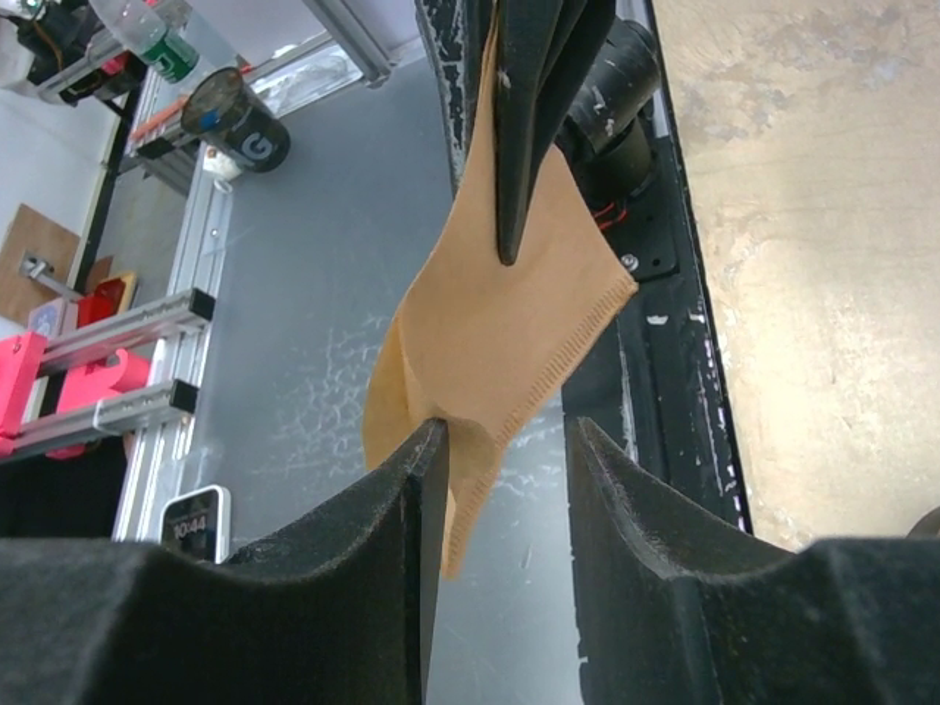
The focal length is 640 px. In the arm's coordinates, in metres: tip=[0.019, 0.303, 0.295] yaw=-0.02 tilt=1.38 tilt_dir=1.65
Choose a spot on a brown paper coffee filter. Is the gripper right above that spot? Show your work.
Brown paper coffee filter: pixel (498, 323)
Spot straight below the gripper: (722, 579)
Offset right in the image ≈ -0.001 m
Offset up in the image ≈ 0.027 m
Image right, in the arm's axes = (cos(yaw), sin(yaw)) = (cos(-0.02), sin(-0.02)) = (1.000, -0.020)
Image up, in the arm's axes = (-sin(yaw), cos(yaw)) = (0.020, 1.000)
Move = offset right × image right + offset up × image up = -0.001 × (1.000, -0.020) + 0.027 × (0.020, 1.000) = (0.000, 0.027) m
Target = tip + move = (0.019, 0.303) + (0.000, 0.027) = (0.019, 0.330) m
Distance to move = √(0.000² + 0.027²) = 0.027 m
Lined up (within 0.02 m)? 0.027 ≥ 0.02, so no
